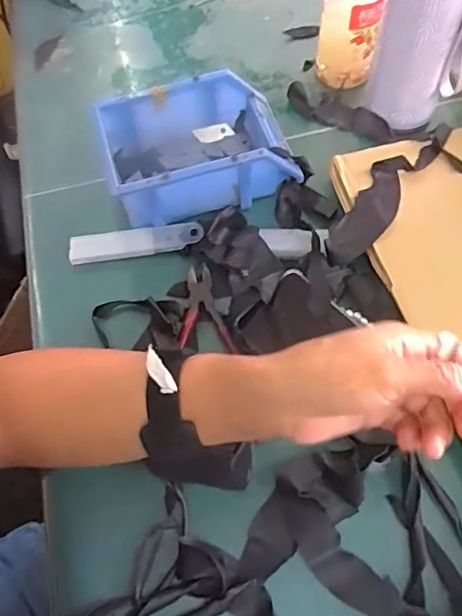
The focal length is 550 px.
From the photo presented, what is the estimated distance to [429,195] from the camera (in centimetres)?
52.0

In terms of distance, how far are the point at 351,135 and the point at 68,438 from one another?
0.426 metres

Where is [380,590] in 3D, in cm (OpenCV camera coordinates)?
(10.4, 19.4, 39.7)

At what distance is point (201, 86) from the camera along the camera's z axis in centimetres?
53.8

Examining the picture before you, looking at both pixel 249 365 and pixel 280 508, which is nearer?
pixel 249 365

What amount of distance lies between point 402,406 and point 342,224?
213 mm

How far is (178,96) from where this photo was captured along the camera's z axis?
1.769 feet

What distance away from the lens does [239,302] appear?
0.493 meters

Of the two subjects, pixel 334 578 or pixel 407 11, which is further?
pixel 407 11

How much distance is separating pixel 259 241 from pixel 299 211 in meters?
0.060

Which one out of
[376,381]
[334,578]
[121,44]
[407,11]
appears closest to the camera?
[376,381]

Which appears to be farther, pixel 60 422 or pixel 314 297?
pixel 314 297

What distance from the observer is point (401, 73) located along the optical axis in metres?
0.523

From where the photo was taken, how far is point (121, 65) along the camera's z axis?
0.655m

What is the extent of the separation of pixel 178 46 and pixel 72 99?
6.13 inches

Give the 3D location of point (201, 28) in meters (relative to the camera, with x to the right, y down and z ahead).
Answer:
(-0.037, -0.355, 0.678)

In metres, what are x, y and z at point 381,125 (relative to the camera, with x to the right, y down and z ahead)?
(0.164, -0.199, 0.584)

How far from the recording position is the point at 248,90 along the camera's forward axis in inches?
21.75

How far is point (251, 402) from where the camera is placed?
0.317 m

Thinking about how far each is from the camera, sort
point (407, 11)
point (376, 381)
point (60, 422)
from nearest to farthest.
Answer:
point (376, 381), point (60, 422), point (407, 11)

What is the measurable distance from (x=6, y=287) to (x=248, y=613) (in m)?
0.511

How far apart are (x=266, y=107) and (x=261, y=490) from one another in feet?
1.230

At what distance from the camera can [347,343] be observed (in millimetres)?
312
